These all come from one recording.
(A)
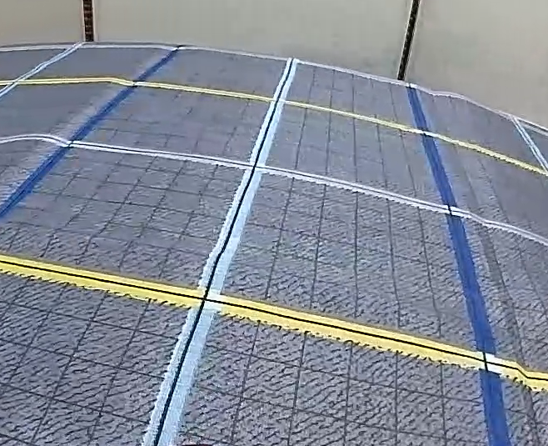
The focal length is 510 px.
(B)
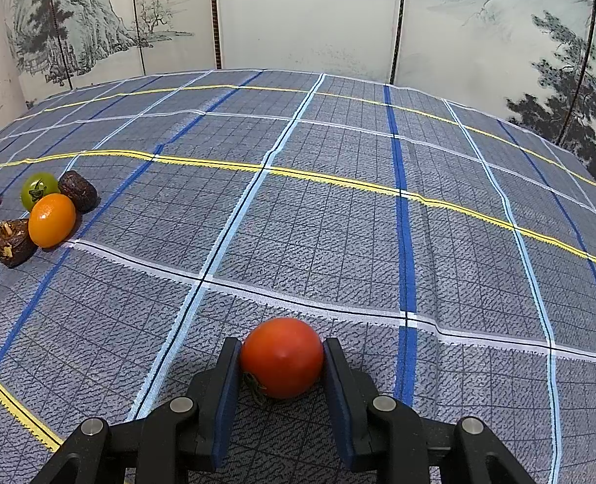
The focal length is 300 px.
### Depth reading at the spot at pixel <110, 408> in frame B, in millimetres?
About 97 mm

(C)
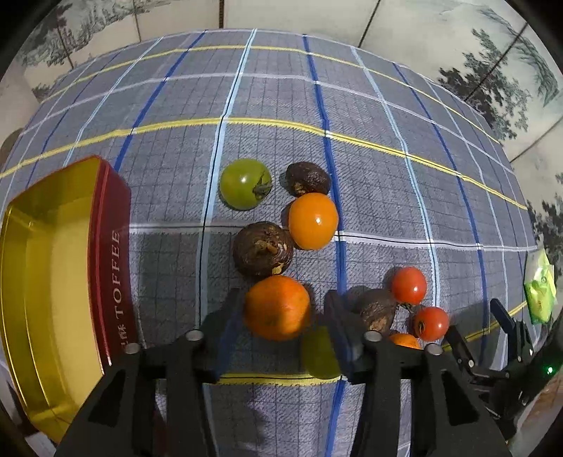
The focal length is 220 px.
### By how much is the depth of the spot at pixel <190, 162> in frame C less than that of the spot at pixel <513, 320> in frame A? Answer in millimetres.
28 mm

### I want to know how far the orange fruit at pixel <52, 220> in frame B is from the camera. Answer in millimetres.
About 150 mm

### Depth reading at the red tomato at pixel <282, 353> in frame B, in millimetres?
About 96 mm

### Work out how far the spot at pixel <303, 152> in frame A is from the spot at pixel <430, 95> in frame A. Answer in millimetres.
About 208 mm

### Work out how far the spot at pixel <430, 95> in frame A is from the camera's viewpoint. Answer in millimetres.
About 435 mm

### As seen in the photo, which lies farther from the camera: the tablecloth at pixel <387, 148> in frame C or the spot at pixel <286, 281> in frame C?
The tablecloth at pixel <387, 148> in frame C

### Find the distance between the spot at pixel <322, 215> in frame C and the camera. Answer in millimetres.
About 138 mm

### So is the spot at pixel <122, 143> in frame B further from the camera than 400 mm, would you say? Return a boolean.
False

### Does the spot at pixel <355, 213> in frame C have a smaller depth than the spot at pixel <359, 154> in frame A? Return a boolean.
True

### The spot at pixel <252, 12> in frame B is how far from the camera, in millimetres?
About 639 mm

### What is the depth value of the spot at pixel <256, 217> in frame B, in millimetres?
About 185 mm

